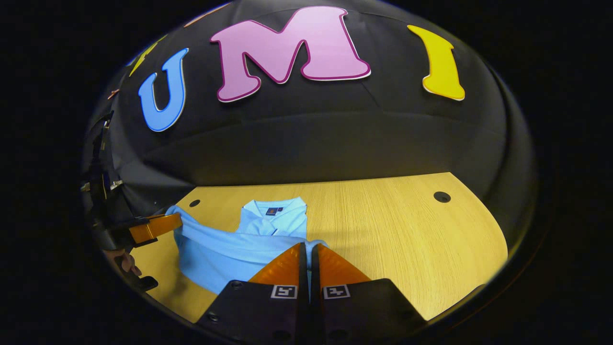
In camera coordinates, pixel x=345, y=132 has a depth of 34.6 cm.
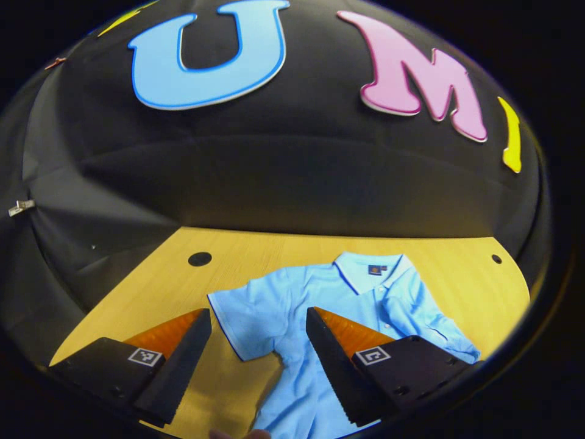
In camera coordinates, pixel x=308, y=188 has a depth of 36.8 cm.
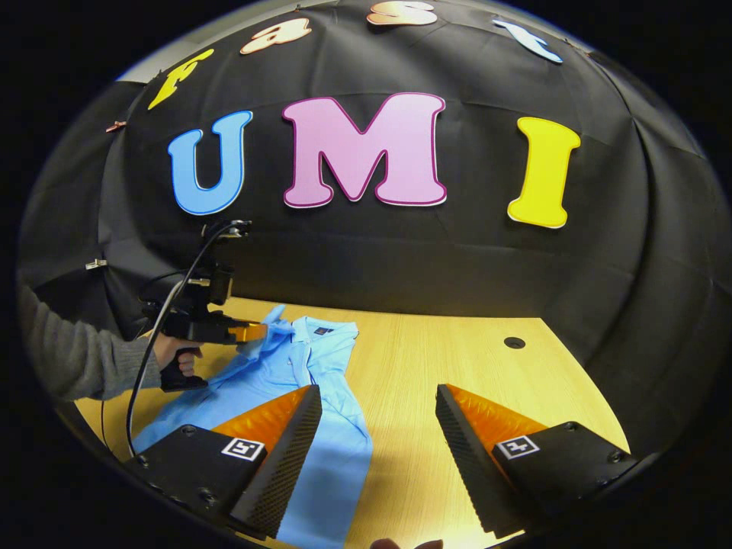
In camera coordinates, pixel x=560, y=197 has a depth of 40.9 cm.
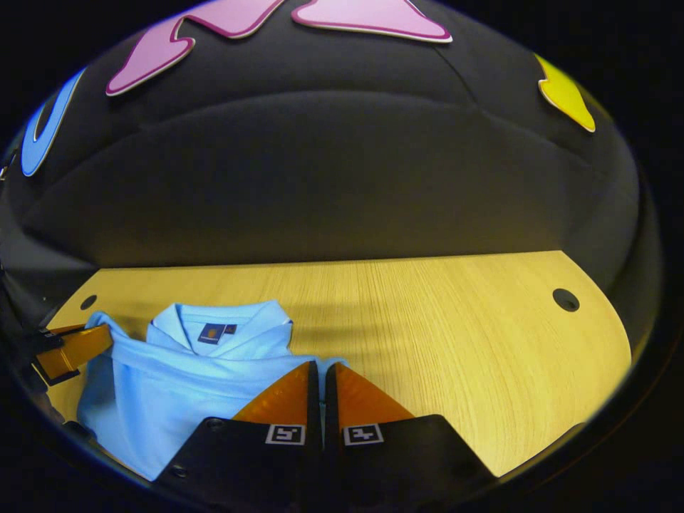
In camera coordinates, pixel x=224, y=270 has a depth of 30.6 cm.
